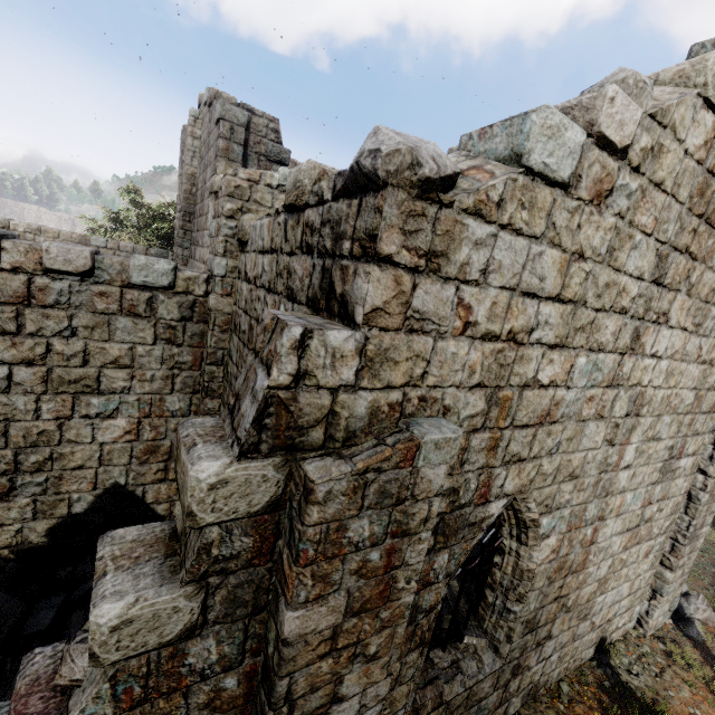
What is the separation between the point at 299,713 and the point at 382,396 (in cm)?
269

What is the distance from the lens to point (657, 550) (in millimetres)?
7914

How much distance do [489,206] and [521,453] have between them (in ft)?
9.30

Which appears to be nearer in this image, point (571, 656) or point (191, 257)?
point (571, 656)

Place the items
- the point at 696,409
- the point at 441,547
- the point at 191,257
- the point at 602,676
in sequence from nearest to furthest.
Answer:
the point at 441,547 → the point at 696,409 → the point at 602,676 → the point at 191,257

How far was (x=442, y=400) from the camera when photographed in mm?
3234

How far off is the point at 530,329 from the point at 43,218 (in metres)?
99.2

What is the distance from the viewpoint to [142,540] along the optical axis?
2.77m

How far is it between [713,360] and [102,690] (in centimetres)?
937

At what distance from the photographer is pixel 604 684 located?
7.11 meters

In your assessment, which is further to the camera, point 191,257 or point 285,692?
point 191,257

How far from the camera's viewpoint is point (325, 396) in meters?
2.57

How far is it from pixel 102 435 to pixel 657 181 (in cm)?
891

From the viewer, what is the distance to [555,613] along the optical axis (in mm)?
6148

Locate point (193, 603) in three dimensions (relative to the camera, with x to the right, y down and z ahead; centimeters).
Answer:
(-114, 171, 248)

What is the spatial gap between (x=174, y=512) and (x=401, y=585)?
20.3 feet

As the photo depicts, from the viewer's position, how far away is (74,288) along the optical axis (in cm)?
566

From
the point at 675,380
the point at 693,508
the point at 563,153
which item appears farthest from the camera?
the point at 693,508

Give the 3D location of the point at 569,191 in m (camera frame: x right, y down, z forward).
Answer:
(1.93, -1.51, 3.26)

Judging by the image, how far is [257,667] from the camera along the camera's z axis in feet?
9.82

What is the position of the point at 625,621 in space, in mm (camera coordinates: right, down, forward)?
(6104, 6028, 8156)

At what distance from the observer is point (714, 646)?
8.37m

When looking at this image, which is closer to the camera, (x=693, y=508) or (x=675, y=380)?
(x=675, y=380)
